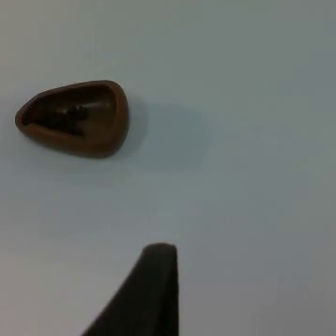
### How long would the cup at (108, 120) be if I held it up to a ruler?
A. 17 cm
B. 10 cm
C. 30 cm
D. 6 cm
B

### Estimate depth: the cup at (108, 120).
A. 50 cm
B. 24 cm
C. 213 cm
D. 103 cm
A

